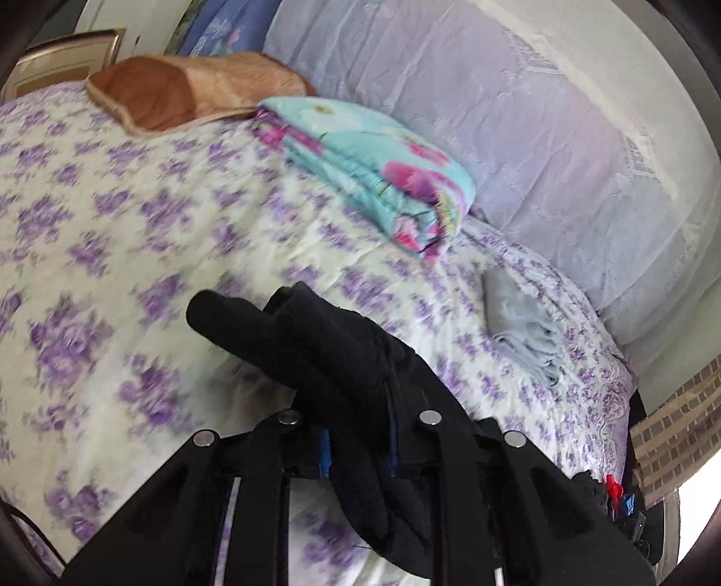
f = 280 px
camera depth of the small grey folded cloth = 0.470 m
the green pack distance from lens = no green pack in this image
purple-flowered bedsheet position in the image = x=135, y=226
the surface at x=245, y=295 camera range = 0.229 m
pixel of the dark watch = not in the image
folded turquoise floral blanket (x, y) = x=374, y=167
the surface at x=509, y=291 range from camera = 0.522 m
